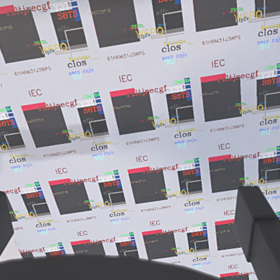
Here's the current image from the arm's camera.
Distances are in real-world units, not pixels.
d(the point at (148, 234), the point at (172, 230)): 1.8cm.
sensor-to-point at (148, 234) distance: 22.4cm.
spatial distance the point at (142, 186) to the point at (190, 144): 4.5cm.
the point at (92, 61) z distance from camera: 17.1cm.
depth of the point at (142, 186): 20.6cm.
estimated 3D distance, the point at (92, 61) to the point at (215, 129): 8.5cm.
